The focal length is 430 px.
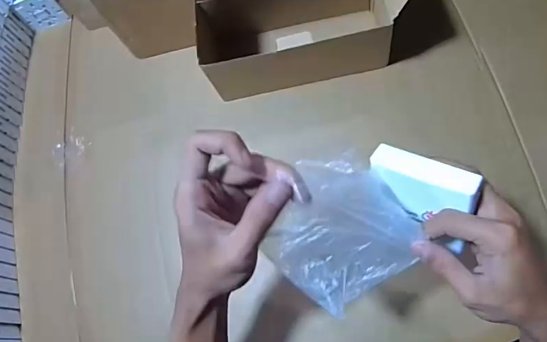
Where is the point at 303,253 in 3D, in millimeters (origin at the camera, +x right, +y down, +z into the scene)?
(21, 60, 306)

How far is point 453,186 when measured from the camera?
0.282m

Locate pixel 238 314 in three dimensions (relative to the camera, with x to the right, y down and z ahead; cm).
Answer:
(-4.2, 16.2, 46.2)

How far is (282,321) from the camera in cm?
45.7

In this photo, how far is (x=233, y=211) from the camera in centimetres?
32.4

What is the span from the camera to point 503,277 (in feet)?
0.887

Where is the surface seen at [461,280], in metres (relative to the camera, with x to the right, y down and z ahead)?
(0.135, 0.085, 0.286)

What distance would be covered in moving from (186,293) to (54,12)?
55.9cm

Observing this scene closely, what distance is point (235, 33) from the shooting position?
0.548 meters

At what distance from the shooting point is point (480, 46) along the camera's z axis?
494 mm

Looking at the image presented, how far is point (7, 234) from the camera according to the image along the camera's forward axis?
21.82 inches

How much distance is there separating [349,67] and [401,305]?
0.282 m

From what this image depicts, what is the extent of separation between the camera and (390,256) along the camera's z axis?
12.47 inches

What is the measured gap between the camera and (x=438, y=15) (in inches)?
20.38
